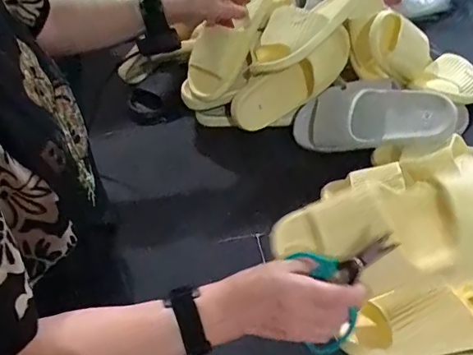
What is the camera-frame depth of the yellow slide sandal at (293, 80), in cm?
87.5
